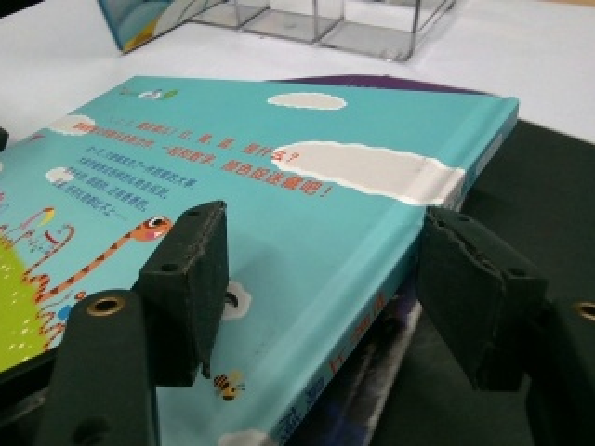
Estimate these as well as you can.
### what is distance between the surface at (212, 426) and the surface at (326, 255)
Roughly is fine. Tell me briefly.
It comes to 46 mm.

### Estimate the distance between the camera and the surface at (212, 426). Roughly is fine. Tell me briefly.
75 mm, roughly.

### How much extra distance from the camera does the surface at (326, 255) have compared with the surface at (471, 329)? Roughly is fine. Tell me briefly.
That's about 24 mm.

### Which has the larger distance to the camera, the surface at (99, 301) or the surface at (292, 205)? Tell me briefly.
The surface at (292, 205).

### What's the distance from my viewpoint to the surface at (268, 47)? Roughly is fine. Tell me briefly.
I'd estimate 337 mm.

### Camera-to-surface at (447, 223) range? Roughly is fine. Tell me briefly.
It's roughly 89 mm from the lens.

